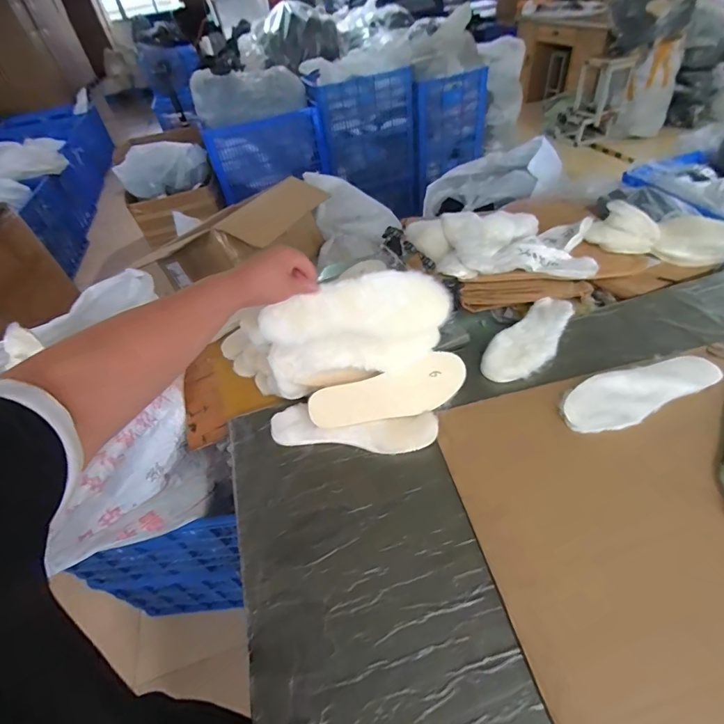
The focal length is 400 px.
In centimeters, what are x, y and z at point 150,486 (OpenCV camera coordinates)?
(-39.0, 23.0, 73.0)

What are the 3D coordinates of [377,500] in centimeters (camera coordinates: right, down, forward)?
(2.3, 20.5, 58.7)

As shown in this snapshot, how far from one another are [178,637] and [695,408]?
4.579ft

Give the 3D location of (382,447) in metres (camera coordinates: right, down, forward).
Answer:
(0.033, 0.138, 0.637)

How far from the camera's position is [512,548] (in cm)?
52.2

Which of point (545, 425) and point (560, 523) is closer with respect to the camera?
point (560, 523)

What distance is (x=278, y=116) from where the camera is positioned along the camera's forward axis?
2.120 m

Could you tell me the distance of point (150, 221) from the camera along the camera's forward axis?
2.179m

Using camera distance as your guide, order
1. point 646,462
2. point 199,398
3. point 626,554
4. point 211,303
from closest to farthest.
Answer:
point 211,303
point 626,554
point 646,462
point 199,398

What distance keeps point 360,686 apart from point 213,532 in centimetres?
50.0

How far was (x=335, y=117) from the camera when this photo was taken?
221.8 cm

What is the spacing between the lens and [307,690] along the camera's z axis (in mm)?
441

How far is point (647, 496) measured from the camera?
1.732 feet

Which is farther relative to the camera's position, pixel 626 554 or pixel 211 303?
pixel 626 554

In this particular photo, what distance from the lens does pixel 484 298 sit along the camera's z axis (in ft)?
2.669

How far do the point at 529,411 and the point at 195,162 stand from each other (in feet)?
7.449

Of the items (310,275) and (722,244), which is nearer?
(310,275)

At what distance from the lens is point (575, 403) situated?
25.08 inches

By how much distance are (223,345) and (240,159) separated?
171.4cm

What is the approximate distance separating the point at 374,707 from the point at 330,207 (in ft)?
4.643

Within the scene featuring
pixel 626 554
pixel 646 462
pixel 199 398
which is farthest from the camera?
pixel 199 398

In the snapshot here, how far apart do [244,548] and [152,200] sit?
218.6 cm

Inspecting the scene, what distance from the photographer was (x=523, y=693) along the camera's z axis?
1.393 ft
